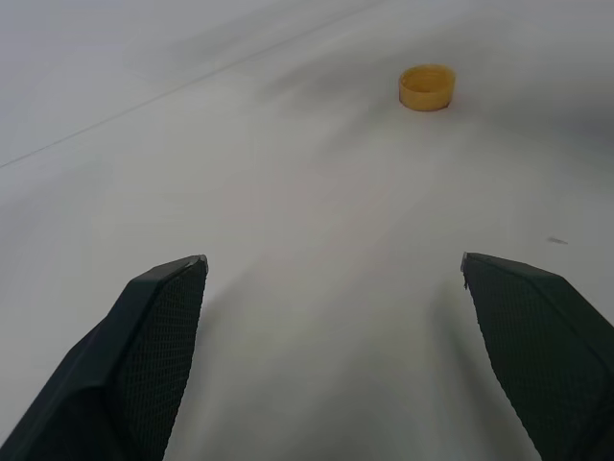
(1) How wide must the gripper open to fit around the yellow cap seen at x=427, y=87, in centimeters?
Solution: About 2.8cm.
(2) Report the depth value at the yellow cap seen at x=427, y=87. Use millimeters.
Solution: Around 210mm.
